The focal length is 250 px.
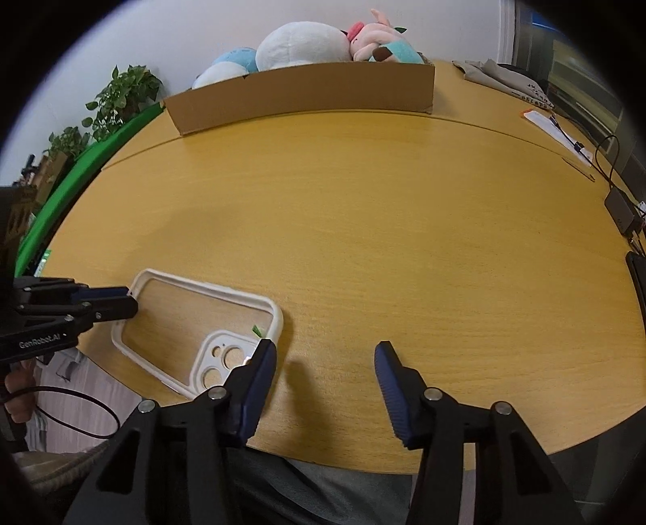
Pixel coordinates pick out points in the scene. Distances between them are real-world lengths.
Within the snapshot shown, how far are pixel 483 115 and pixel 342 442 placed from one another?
0.49 m

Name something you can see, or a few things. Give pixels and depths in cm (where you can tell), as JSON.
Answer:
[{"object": "round yellow wooden table", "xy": [403, 225], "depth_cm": 18.0}, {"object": "green ledge", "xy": [60, 201]}]

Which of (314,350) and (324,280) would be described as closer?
(314,350)

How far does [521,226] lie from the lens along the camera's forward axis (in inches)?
6.57

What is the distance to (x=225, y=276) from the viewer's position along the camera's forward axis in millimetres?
176

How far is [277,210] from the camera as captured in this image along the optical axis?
20.5 cm

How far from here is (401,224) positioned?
7.11 inches

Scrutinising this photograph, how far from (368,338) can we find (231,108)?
1.294ft

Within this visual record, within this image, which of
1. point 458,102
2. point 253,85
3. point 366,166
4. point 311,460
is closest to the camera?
point 311,460

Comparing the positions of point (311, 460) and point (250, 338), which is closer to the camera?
point (311, 460)

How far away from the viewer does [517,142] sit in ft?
0.81

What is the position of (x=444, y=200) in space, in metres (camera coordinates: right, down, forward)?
(0.104, -0.068, 0.190)

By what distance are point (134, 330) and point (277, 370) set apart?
135 millimetres

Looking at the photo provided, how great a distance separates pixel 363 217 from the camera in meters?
0.19

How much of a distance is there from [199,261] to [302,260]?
0.296ft

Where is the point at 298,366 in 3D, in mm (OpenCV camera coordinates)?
(-15, 50, 136)

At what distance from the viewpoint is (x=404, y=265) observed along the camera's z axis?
16.2cm

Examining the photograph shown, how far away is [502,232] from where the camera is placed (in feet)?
0.54
